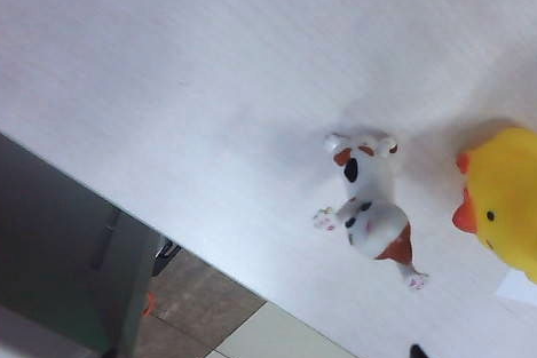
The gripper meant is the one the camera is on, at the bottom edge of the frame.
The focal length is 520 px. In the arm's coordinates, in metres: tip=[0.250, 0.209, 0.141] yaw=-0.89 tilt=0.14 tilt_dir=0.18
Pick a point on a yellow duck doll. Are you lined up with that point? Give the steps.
Yellow duck doll: pixel (526, 211)
Spot straight below the gripper: (283, 129)
Offset right in the image ≈ 0.076 m
Offset up in the image ≈ -0.010 m
Image right, in the arm's axes = (cos(yaw), sin(yaw)) = (cos(-0.89), sin(-0.89)) = (0.629, -0.777)
Image up, in the arm's axes = (-sin(yaw), cos(yaw)) = (0.777, 0.629)
Move = offset right × image right + offset up × image up = 0.076 × (0.629, -0.777) + (-0.010) × (0.777, 0.629) = (0.040, -0.065) m
New position = tip + move = (0.250, 0.209) + (0.040, -0.065) = (0.290, 0.144) m
Length of the move = √(0.040² + (-0.065)²) = 0.076 m
Lined up (within 0.02 m)? 0.076 ≥ 0.02, so no
